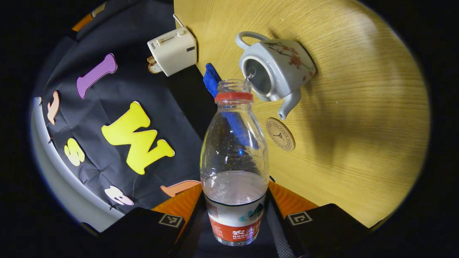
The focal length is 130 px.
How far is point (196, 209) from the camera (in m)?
0.082
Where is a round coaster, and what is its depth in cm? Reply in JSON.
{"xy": [279, 132], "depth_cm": 32.9}
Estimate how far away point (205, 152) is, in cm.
9.8
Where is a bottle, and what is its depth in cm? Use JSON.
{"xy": [234, 172], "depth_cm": 8.9}
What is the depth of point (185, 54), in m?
0.353
